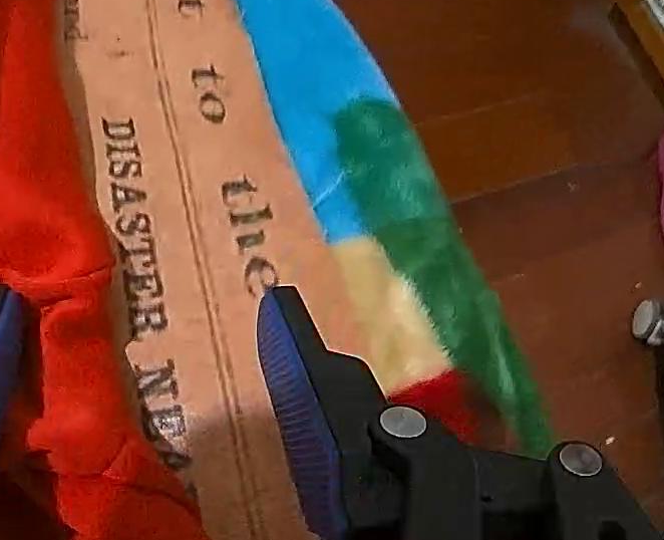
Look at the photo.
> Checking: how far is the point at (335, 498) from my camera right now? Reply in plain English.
The distance between the lens and the point at (335, 498) is 77 mm.
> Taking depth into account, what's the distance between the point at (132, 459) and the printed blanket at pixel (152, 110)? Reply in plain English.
The vector from the point at (132, 459) to the printed blanket at pixel (152, 110) has a length of 102 mm.
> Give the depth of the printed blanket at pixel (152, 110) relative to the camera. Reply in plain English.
Along the camera's viewing axis, the printed blanket at pixel (152, 110) is 167 mm out.
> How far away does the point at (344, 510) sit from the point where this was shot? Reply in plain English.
The distance from the camera to the point at (344, 510) is 74 mm.
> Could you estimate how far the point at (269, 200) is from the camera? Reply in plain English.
Relative to the camera, the point at (269, 200) sits at a depth of 166 mm.
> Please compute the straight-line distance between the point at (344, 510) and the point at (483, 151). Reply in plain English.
Going straight from the point at (344, 510) to the point at (483, 151) covers 848 mm.
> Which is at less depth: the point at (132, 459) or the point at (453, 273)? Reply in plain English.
Weighing the point at (132, 459) against the point at (453, 273) for camera distance, the nearer is the point at (132, 459).
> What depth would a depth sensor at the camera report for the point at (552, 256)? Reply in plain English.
The point at (552, 256) has a depth from the camera of 839 mm.
